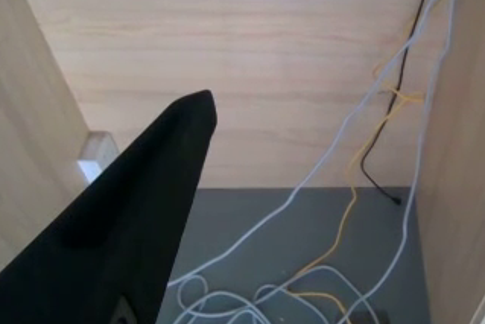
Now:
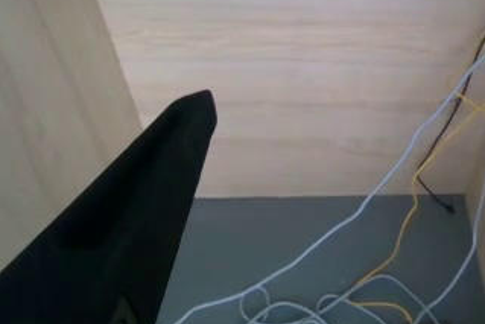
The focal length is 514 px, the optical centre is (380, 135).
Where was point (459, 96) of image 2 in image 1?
[392, 87]
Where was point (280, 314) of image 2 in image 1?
[217, 303]
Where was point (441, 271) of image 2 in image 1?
[382, 263]
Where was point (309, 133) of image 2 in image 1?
[249, 123]
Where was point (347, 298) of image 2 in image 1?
[285, 288]
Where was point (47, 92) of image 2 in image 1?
out of view
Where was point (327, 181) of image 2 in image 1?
[273, 173]
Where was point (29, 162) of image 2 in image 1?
out of view
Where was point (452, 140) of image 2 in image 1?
[393, 132]
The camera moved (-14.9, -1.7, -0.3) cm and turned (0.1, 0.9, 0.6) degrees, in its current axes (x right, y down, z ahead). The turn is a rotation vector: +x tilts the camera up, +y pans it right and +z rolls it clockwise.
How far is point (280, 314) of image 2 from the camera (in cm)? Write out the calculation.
In image 1: (217, 303)
Lens distortion: small
With the camera's turn undone = (217, 303) rotated by (-0.1, -0.9, -0.6) degrees = (210, 307)
Shift in x = 210 − 280 = -70 px
Pixels from centre = 210 − 380 = -170 px
Depth = (focal length × move right − pixels from centre × move ahead) / shift = (514 × (-14.9) − (-170) × (-0.3)) / (-70) = (-7658.6 − 51) / (-70) = -7709.6 / (-70) = 110.1 cm
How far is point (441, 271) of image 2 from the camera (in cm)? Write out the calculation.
In image 1: (382, 263)
Lens distortion: small
With the camera's turn undone = (382, 263) rotated by (-0.1, -0.9, -0.6) degrees = (375, 264)
Shift in x = 375 − 441 = -66 px
Pixels from centre = 375 − 380 = -5 px
Depth = (focal length × move right − pixels from centre × move ahead) / shift = (514 × (-14.9) − (-5) × (-0.3)) / (-66) = (-7658.6 − 1.5) / (-66) = -7660.1 / (-66) = 116.1 cm
